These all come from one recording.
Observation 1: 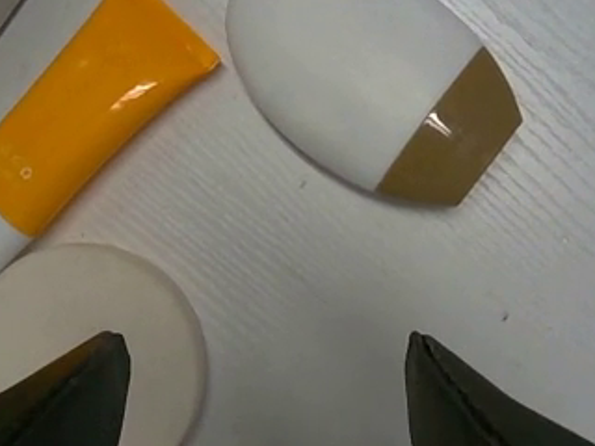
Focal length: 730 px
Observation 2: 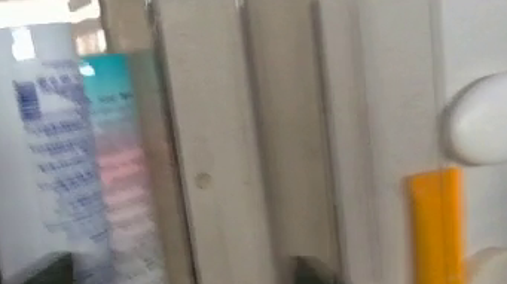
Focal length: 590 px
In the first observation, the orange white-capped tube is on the left.
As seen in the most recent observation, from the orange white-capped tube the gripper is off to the left.
